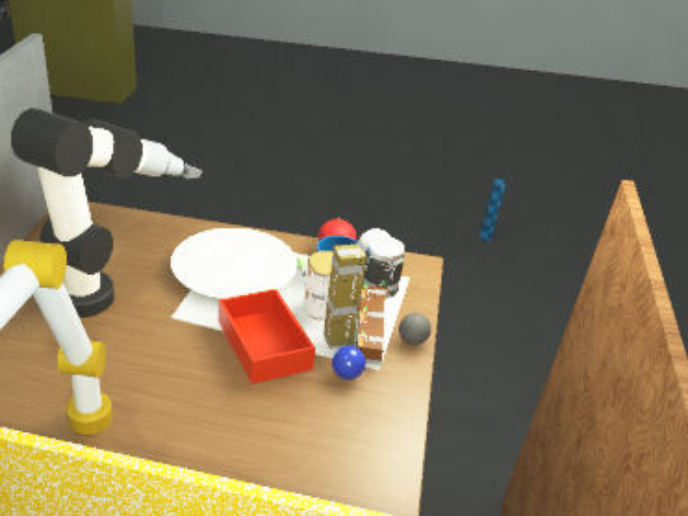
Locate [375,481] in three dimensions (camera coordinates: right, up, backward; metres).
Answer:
(0.046, -0.329, -1.116)

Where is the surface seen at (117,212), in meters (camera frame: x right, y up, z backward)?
(-0.505, 0.102, -1.664)

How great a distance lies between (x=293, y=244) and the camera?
5.340ft

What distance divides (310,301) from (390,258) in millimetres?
168

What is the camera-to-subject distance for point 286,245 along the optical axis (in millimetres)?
1573

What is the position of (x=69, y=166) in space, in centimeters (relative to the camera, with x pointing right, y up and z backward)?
(-43.4, 14.6, -117.4)

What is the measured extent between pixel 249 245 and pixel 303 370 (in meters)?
0.388

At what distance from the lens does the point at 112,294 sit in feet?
4.522

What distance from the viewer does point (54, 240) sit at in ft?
4.214

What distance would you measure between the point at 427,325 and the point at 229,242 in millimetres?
470

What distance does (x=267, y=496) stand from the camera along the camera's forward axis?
94.2cm

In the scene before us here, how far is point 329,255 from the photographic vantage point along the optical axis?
55.10 inches

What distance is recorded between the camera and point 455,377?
240.9 cm

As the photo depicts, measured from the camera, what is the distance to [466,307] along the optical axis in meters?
2.723

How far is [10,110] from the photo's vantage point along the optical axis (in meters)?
1.419
